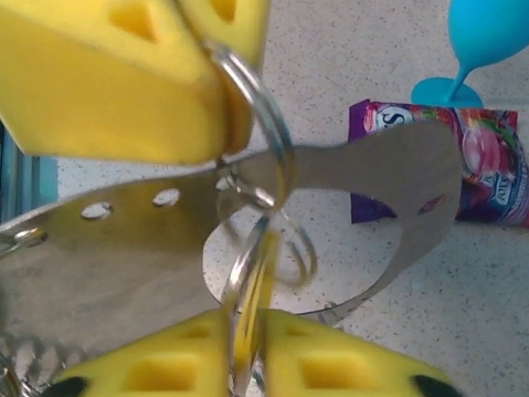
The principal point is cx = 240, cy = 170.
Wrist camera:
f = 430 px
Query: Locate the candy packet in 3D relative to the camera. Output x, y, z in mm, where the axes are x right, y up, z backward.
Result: (222, -20, -367)
